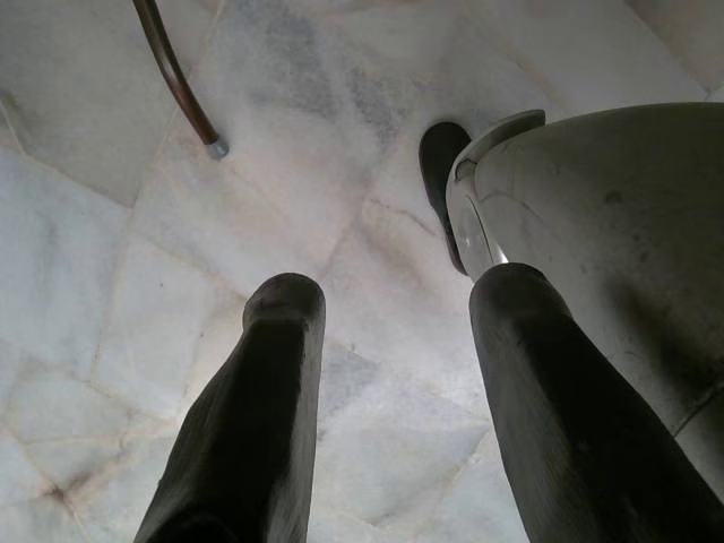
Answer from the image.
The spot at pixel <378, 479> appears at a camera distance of 673 mm.
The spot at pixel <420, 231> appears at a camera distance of 585 mm.
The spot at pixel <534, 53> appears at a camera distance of 536 mm.
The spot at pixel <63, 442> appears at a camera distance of 715 mm.
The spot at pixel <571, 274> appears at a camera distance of 120 mm.
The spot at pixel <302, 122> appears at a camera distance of 581 mm.
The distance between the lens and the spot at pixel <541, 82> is 540 mm.
